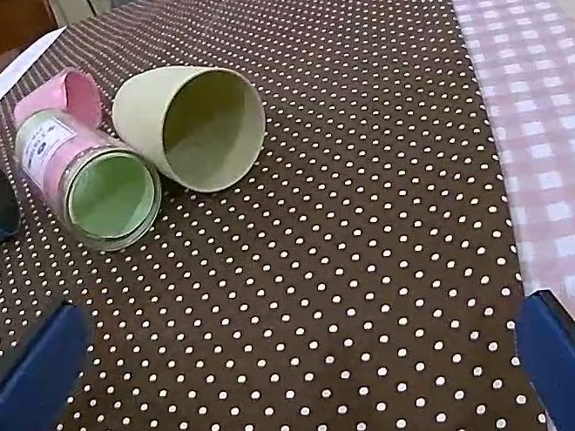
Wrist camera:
Q: Width across the cup at pixel (193, 119), please.
A: approx. 4.0 in
